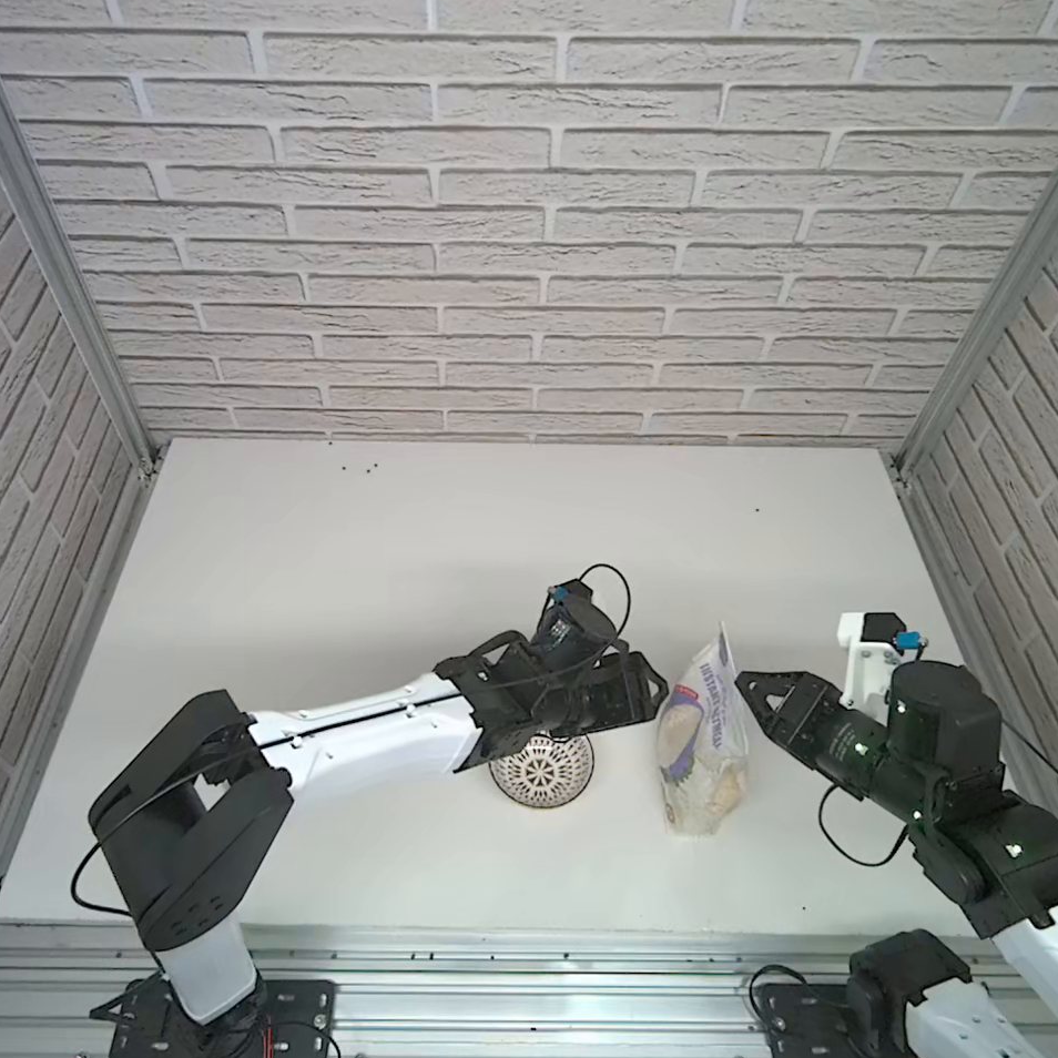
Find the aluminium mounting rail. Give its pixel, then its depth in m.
(529, 1025), 0.759 m
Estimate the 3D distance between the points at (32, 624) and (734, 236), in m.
0.976
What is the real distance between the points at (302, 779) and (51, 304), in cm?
82.4
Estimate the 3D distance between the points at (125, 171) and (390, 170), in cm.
30.7
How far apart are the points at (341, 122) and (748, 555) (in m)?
0.775
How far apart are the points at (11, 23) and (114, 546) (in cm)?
64.3
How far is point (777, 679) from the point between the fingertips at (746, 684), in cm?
5.1
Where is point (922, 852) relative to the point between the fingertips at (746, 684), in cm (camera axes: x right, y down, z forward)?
5.9, 8.0, -19.6
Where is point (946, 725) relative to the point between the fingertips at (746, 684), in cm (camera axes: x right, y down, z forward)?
6.6, -1.2, -21.3
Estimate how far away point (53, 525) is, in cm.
101.5
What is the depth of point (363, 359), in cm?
113.3
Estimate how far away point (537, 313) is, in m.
1.071
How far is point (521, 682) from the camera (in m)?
0.664
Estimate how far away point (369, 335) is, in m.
1.096
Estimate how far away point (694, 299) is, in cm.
105.3
